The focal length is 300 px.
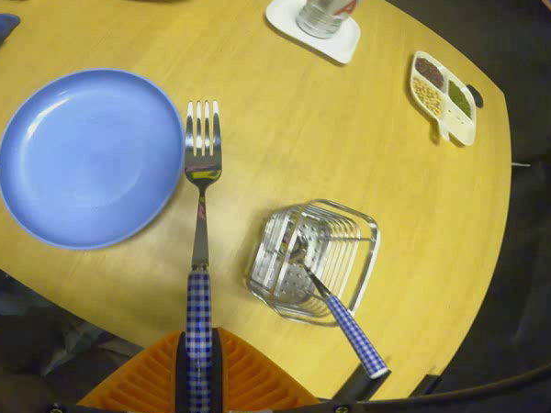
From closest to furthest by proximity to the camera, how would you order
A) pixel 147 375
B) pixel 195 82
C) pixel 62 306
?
1. pixel 147 375
2. pixel 62 306
3. pixel 195 82

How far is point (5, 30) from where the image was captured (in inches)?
8.79

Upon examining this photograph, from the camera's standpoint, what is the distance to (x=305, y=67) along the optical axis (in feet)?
1.191

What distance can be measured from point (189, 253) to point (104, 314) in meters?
0.117

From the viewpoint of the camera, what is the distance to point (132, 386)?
0.245ft

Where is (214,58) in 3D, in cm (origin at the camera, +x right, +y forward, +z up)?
(-6.4, 32.8, 21.3)

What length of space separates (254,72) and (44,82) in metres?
0.265

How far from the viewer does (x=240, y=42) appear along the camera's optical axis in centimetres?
34.3

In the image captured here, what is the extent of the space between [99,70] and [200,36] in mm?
148

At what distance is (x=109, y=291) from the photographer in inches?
10.07

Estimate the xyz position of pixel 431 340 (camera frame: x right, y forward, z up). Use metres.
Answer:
(0.249, 0.367, -0.217)

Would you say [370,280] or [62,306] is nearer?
[62,306]

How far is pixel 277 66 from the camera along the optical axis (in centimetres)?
35.1

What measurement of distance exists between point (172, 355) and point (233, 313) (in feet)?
0.636

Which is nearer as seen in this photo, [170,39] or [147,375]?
[147,375]

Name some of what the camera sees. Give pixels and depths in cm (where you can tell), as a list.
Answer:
- white coaster (339, 48): 37.6 cm
- fork (201, 178): 16.1 cm
- wooden tabletop (286, 123): 33.8 cm
- blue plate (90, 157): 26.1 cm
- wire cutlery holder (315, 261)
- spoon (336, 306)

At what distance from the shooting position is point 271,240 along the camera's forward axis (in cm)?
30.5

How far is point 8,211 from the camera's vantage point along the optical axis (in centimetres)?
20.8
